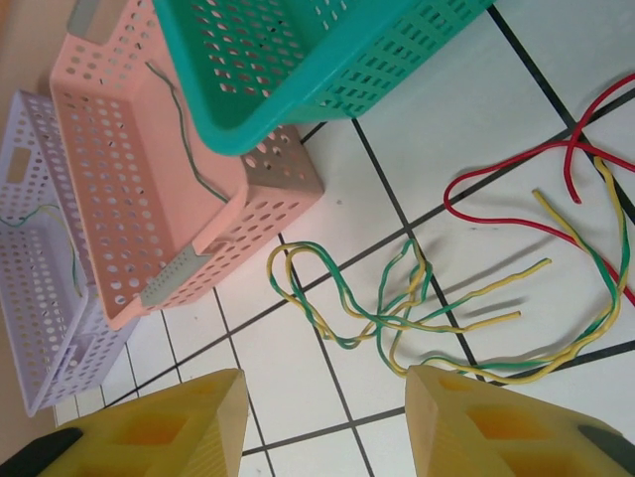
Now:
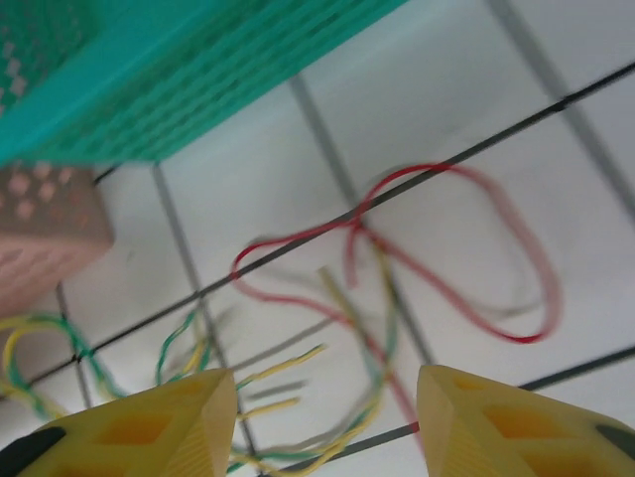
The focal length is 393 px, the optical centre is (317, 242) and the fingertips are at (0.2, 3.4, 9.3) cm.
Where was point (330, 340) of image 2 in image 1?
[554, 255]
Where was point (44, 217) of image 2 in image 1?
[279, 172]
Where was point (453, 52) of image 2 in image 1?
out of view
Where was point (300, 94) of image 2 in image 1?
[498, 21]
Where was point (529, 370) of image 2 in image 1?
out of view
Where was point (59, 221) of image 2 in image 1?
[287, 175]
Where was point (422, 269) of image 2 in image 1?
out of view
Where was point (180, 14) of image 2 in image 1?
out of view
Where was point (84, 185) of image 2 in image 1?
[297, 145]
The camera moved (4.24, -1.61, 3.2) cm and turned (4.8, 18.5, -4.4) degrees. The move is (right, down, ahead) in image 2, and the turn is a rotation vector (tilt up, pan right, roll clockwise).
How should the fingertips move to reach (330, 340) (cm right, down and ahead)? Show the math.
Match in image 1: (554, 255)
Lens distortion: small
With the camera's turn undone = (554, 255) rotated by (-4.8, -18.5, 4.4) degrees = (403, 296)
Disparity in x = 403 - 330 = 73 px
Pixels from centre = 403 - 317 = 86 px
Depth = (focal length * move right - pixels from centre * move ahead) / disparity = (393 * 4.24 - 86 * 3.2) / 73 = (1666.32 - 275.2) / 73 = 1391.12 / 73 = 19.1 cm
Right of the camera = (x - centre x) * depth / focal length = (330 - 317) * 19.1 / 393 = 0.6 cm
Down from the camera = (y - centre y) * depth / focal length = (340 - 242) * 19.1 / 393 = 4.8 cm
From the fingertips = (right, down, depth) - fingertips = (0.6, 4.8, 19.1) - (0.2, 3.4, 9.3) = (0.4, 1.4, 9.8) cm
Between the fingers? no
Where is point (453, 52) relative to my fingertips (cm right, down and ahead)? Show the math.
Match in image 1: out of view, so can't triangulate
Estimated depth: about 18.4 cm
Right of the camera: about 6.5 cm
Down from the camera: about -9.0 cm
From the fingertips = (right, down, depth) - fingertips = (6.5, -9.0, 18.4) - (0.2, 3.4, 9.3) = (6.3, -12.4, 9.1) cm
Between the fingers? no
